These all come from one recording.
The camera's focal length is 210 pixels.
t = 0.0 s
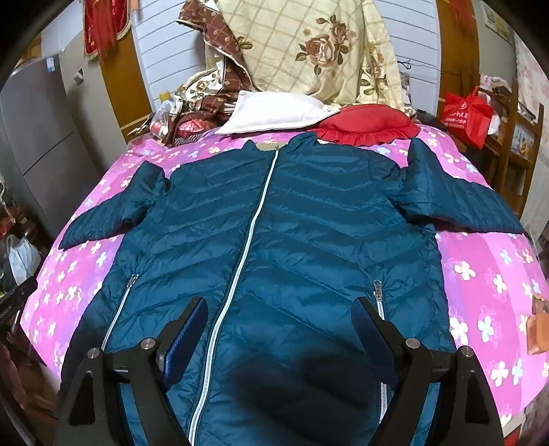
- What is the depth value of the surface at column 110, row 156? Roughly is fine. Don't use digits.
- Forty-eight inches
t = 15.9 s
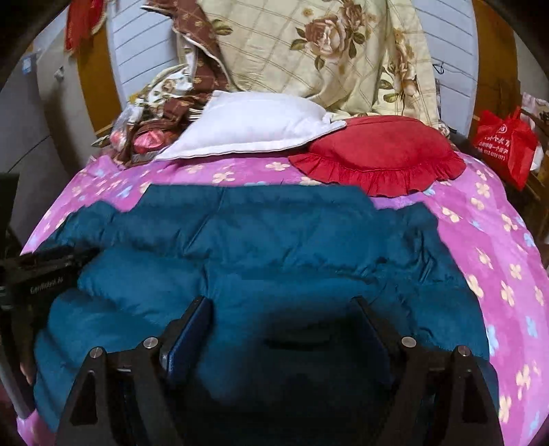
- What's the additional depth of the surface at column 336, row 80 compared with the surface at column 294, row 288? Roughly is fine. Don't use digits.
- Fifteen inches
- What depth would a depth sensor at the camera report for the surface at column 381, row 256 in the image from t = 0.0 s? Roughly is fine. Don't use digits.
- Ten inches
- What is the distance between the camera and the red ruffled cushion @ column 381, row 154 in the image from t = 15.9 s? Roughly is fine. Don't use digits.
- Twelve inches
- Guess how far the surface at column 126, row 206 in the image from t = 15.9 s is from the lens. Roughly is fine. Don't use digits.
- Fourteen inches
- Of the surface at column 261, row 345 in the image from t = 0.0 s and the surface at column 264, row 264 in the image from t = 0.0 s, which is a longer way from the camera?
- The surface at column 264, row 264 in the image from t = 0.0 s
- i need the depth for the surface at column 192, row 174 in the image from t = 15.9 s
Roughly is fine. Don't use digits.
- Sixteen inches
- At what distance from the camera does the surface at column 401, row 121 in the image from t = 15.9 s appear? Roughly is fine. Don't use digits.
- Fourteen inches
